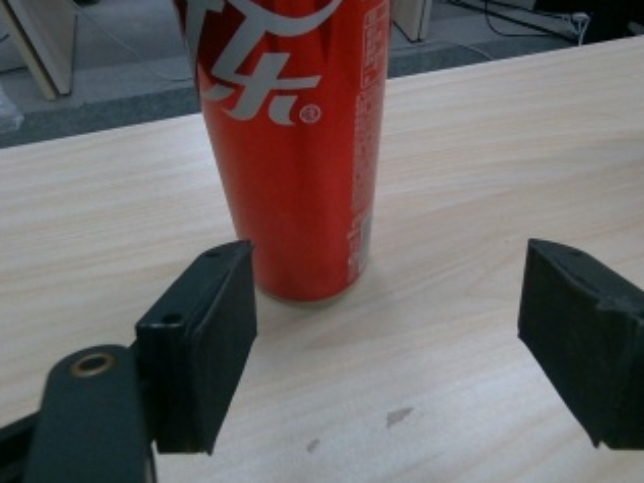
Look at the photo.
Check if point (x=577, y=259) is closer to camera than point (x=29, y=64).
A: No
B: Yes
B
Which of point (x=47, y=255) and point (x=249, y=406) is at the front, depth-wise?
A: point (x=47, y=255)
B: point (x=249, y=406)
B
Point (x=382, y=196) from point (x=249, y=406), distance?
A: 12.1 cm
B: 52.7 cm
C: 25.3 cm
A
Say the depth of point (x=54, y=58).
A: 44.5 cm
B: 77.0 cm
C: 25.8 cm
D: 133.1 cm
D
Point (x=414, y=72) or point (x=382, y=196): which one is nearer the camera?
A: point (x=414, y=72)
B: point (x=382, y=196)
B
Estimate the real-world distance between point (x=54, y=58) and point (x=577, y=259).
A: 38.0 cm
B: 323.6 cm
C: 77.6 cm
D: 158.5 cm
D
